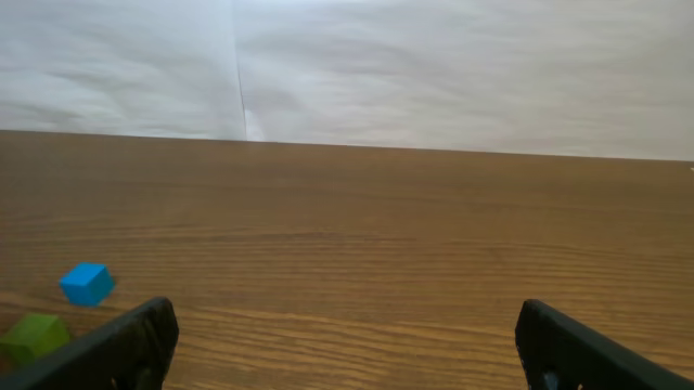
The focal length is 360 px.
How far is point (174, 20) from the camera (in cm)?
55.4
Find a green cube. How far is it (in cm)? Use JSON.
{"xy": [37, 335], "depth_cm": 26.0}
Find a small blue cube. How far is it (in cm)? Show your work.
Position in the image: (88, 282)
Edge pixels: (75, 268), (101, 300)
Span in pixels = √((101 - 75)² + (300 - 268)²) = 41 px
Physical span ≈ 3.7 cm
Depth = focal length × physical span / span in pixels = 360 × 3.7 / 41 = 32.5 cm
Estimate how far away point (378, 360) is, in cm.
27.6
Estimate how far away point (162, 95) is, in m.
0.62
